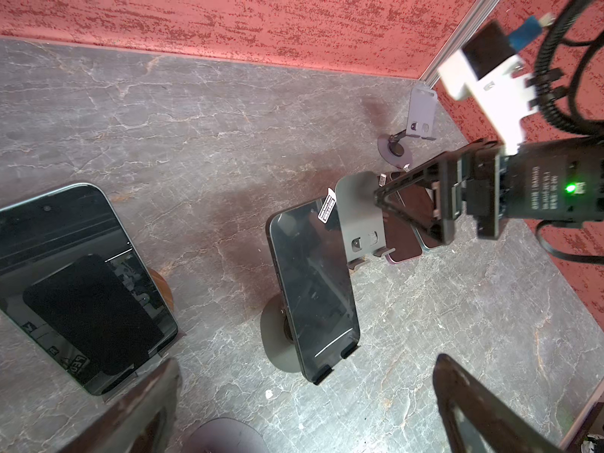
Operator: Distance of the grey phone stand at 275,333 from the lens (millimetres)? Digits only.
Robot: 288
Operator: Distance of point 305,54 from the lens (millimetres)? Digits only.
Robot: 549
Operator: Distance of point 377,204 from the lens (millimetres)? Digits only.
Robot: 256
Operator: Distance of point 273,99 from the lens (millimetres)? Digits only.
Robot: 464
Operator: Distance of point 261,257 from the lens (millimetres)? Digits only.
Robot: 323
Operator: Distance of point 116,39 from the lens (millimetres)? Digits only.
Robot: 410
